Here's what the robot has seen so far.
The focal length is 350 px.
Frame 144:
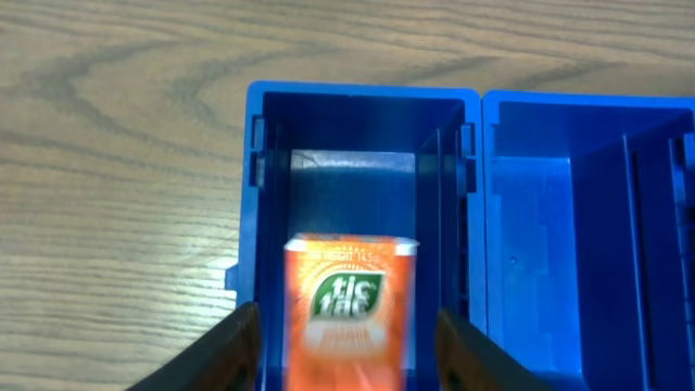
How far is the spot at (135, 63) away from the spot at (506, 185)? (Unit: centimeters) Roughly 25.4 cm in a straight line.
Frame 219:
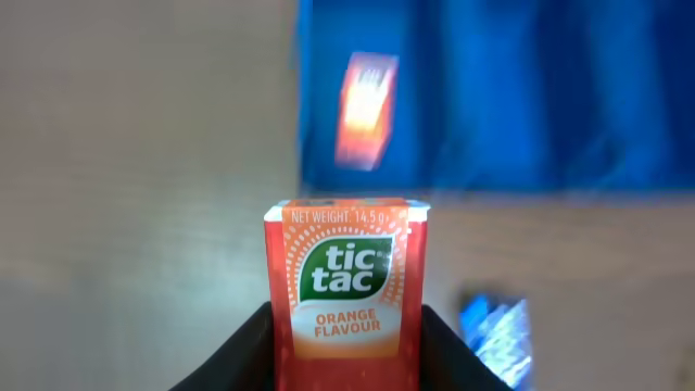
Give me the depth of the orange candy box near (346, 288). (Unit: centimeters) Maybe 7.6 cm.
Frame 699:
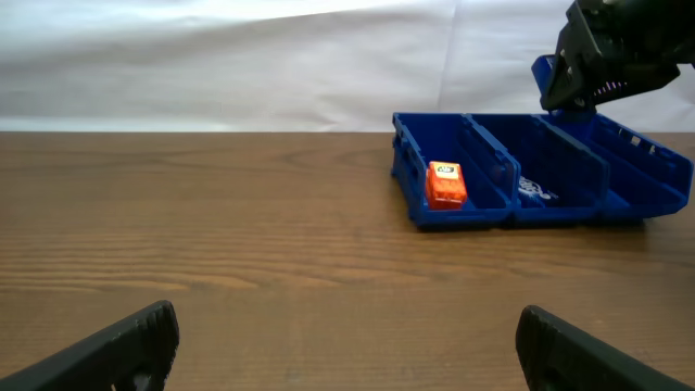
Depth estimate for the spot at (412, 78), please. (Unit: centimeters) That's 55.9 cm.
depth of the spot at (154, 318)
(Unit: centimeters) It's roughly 9.1 cm from the lens.
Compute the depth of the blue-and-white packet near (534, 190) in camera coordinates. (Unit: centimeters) The camera is 42.1 cm from the blue-and-white packet near (534, 190).
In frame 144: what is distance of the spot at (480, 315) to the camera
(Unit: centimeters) Estimated at 13.4 cm.
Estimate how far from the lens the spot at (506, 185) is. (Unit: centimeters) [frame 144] 22.3 cm or so.
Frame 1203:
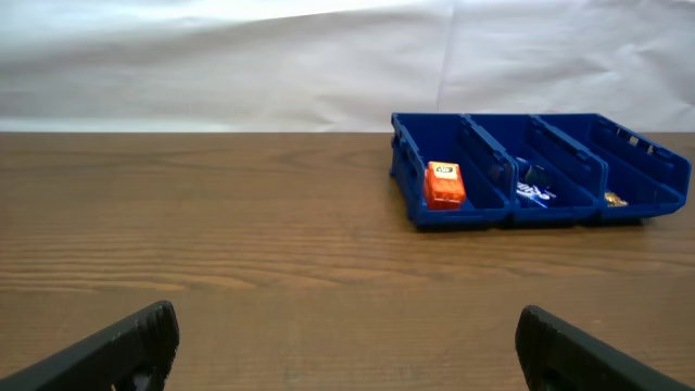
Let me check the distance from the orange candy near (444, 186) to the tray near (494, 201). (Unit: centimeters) About 5.6 cm.
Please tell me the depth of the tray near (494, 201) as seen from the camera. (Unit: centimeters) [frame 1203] Depth: 38.2 cm.
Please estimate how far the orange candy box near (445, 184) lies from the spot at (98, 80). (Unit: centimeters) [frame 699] Straight line: 53.8 cm.
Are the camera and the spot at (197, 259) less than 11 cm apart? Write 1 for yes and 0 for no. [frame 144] 0
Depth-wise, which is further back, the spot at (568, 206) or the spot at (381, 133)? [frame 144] The more distant is the spot at (568, 206).
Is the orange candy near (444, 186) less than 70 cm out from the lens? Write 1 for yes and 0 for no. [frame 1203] 1
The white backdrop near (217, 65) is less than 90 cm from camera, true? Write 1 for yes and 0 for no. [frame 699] 1
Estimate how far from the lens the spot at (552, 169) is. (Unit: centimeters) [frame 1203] Maybe 43.1 cm.
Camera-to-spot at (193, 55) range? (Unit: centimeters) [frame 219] Around 30.3 cm.
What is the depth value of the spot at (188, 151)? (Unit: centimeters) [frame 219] Maybe 28.5 cm.
